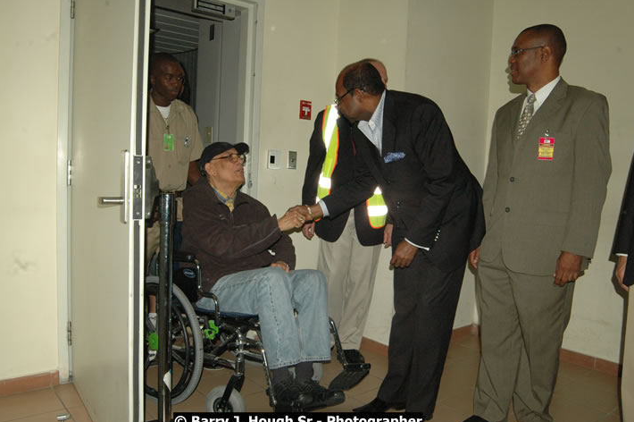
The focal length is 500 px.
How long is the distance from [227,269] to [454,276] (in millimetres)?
1053

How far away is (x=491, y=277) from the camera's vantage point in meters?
2.24

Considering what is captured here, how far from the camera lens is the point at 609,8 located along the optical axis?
3.05m

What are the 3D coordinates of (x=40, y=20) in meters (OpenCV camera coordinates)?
(-1.35, -0.93, 2.43)

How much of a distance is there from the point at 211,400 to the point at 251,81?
1958 millimetres

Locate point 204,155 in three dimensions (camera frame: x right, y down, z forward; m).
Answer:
(-0.57, -0.28, 2.50)

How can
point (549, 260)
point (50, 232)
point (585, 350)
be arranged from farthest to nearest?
point (585, 350), point (50, 232), point (549, 260)

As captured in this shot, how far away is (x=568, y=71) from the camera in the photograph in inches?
127

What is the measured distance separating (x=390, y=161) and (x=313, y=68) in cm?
153

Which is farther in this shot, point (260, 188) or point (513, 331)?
point (260, 188)

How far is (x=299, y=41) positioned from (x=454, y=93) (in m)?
1.13

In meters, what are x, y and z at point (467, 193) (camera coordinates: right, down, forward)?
(0.66, -0.08, 2.17)

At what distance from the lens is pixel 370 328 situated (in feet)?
11.1

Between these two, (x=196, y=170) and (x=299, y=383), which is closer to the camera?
(x=299, y=383)

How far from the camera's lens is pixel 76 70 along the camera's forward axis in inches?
94.9

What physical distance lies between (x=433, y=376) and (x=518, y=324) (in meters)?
0.46

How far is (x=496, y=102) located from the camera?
11.9 feet

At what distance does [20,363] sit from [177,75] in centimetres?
176

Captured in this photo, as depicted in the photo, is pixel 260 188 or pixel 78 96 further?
pixel 260 188

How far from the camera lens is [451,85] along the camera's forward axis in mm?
3406

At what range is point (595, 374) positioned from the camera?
3.06 m

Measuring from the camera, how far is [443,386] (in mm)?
2772

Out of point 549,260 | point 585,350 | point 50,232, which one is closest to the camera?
point 549,260
